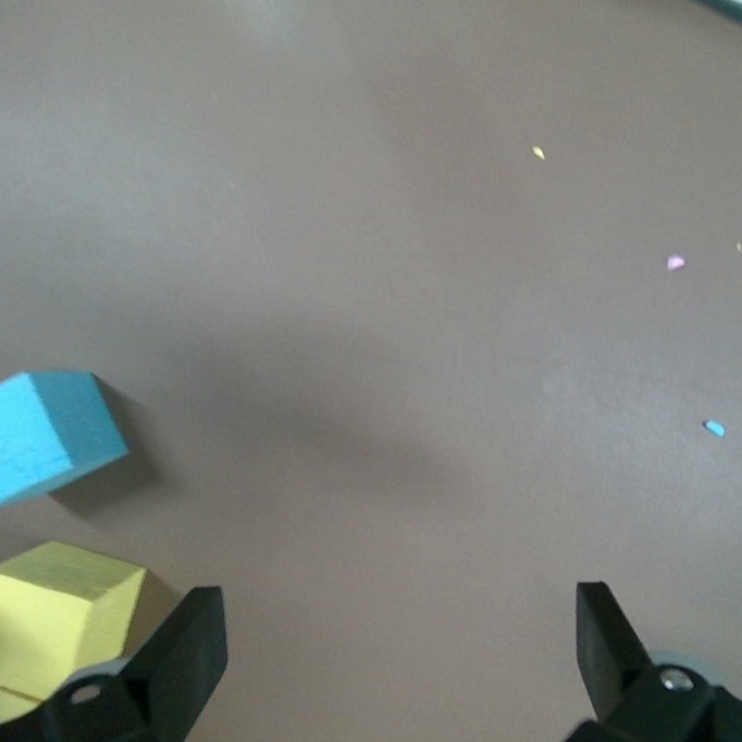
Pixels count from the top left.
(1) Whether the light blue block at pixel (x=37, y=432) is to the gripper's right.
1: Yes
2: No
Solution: 2
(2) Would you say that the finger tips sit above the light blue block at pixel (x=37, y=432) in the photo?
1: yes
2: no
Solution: 2
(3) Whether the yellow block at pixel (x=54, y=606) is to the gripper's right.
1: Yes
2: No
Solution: 2
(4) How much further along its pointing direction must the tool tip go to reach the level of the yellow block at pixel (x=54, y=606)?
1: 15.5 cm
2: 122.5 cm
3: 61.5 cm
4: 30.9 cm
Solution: 1
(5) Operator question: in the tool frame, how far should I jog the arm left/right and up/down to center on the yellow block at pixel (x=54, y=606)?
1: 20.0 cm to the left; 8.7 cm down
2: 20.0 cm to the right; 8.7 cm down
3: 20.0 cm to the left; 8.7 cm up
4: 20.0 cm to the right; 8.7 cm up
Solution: 1
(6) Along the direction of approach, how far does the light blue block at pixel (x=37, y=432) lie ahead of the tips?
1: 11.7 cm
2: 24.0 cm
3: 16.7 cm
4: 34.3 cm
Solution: 3
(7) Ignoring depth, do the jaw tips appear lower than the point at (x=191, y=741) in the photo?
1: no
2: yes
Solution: 1
